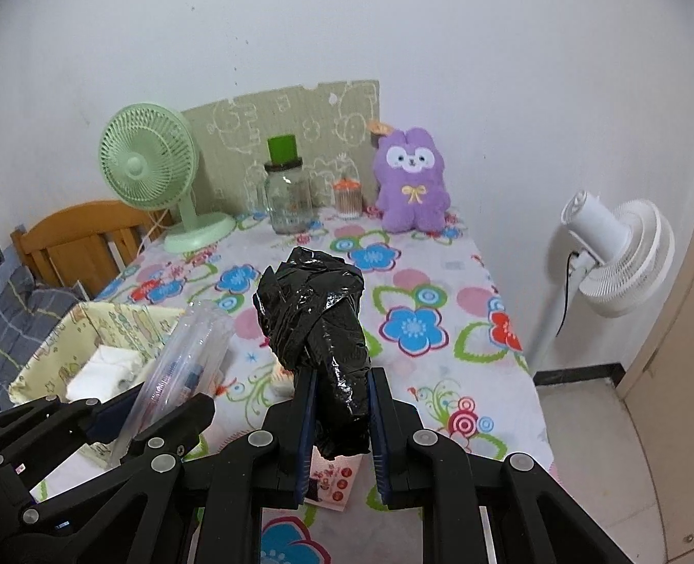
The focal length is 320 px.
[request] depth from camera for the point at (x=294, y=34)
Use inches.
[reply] Approx. 19.6in.
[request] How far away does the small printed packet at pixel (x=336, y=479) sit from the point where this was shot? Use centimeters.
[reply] Approx. 21.5cm.
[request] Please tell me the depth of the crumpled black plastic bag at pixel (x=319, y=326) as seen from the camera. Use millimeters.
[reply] Approx. 117mm.
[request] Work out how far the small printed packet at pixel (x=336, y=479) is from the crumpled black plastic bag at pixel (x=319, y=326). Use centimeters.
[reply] Approx. 17.0cm.
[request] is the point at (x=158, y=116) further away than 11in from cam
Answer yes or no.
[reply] Yes.
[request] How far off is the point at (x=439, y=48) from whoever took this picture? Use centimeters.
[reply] Approx. 49.3cm.
